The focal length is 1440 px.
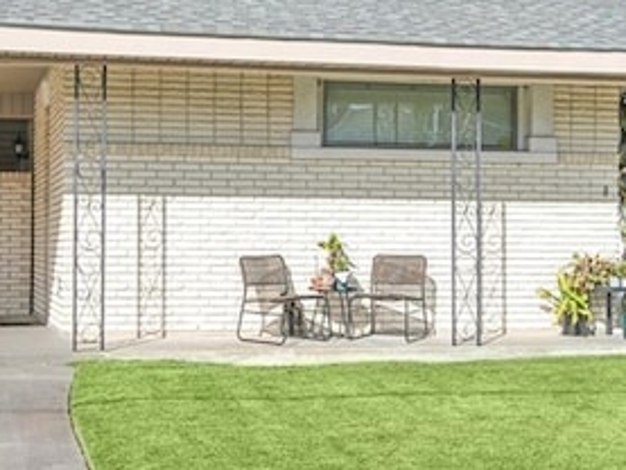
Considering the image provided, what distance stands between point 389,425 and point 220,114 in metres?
5.12

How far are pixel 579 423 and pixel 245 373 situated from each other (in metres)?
2.86

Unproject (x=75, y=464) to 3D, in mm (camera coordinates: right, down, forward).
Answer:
(-1448, 1398, 8877)

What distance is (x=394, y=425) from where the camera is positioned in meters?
9.82

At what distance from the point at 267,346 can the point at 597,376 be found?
3001mm

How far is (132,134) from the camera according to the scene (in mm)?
13837

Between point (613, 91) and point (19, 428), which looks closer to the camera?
point (19, 428)

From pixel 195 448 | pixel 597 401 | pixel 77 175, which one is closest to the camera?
pixel 195 448

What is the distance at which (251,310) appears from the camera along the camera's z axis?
559 inches

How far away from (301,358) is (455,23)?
3.68 meters

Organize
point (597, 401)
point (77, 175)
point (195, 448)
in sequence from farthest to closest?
point (77, 175), point (597, 401), point (195, 448)

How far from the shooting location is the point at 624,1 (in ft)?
51.5

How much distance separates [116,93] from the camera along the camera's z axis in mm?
13776

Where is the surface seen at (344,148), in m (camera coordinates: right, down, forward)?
(0.32, -0.87, 14.42)

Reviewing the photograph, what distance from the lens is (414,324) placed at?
1467 centimetres

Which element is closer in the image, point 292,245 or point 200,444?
point 200,444

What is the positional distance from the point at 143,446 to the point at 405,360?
13.3ft

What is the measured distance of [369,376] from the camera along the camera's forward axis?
11629 millimetres

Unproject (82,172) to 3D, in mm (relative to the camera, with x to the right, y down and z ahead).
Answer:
(-2226, -601, 13941)

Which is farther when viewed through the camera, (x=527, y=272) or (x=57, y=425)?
(x=527, y=272)

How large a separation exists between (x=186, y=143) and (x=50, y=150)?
229 cm

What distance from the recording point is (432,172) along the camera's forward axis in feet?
47.9

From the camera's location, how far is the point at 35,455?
29.9ft
